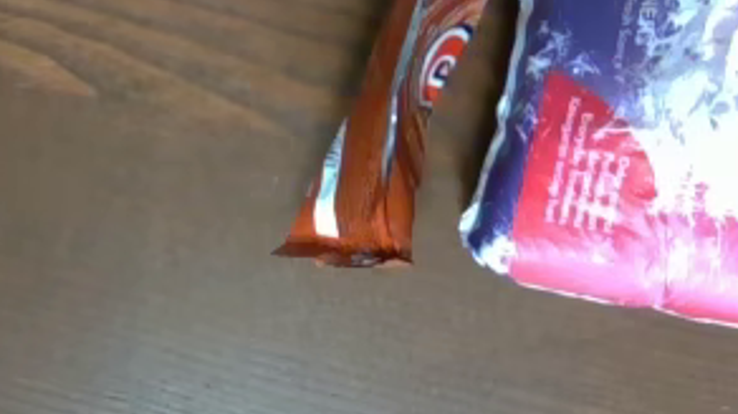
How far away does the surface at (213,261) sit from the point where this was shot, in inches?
It's about 12.3 inches away.
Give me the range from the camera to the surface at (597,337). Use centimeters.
The depth is 31.2 centimeters.
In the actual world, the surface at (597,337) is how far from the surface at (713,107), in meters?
I'd say 0.097 meters.
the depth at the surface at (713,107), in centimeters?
The camera is 25.5 centimeters from the surface at (713,107).
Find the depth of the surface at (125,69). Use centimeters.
The camera is 31.6 centimeters from the surface at (125,69).
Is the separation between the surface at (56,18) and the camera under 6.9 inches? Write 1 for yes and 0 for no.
0
